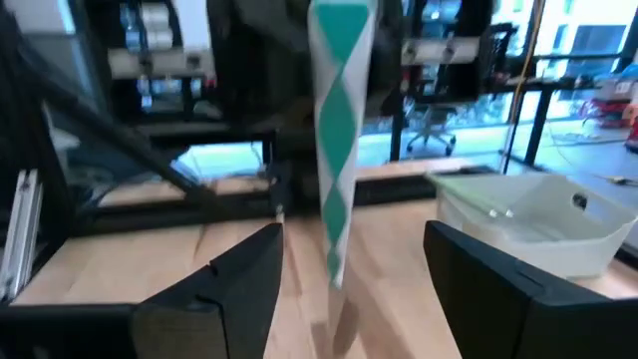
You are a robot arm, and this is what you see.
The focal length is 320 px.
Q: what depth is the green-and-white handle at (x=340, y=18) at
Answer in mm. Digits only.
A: 71
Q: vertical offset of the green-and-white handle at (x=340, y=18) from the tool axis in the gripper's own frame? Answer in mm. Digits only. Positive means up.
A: 64
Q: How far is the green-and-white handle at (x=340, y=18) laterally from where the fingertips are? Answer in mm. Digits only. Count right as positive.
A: -7
